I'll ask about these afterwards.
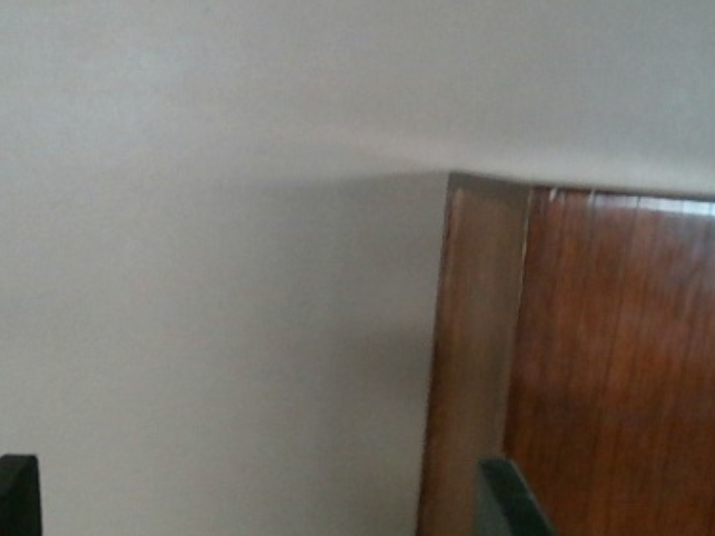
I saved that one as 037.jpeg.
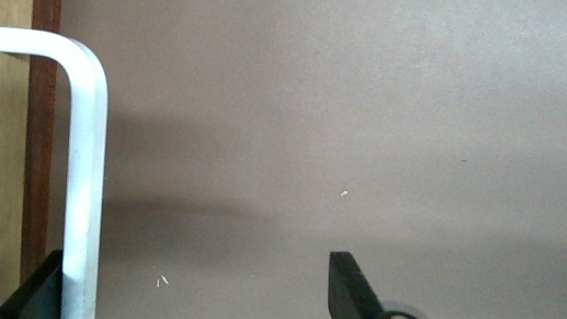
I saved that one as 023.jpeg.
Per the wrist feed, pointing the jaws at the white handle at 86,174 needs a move up.
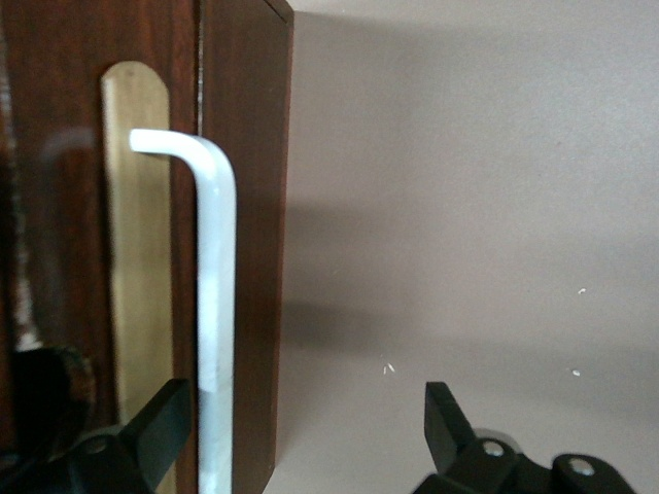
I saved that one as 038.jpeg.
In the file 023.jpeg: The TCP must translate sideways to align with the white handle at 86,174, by 1.3 inches left.
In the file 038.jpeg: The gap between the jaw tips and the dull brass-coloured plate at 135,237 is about 3.6 inches.
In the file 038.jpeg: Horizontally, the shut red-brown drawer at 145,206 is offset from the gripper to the left.
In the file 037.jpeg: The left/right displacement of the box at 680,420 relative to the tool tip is 6.4 inches right.
